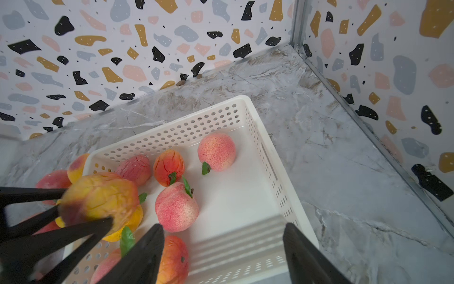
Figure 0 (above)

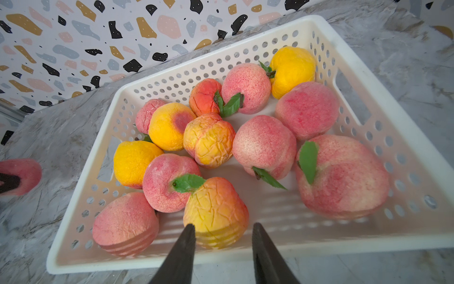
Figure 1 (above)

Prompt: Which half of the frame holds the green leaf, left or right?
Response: right

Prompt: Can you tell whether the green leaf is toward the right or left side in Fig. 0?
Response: left

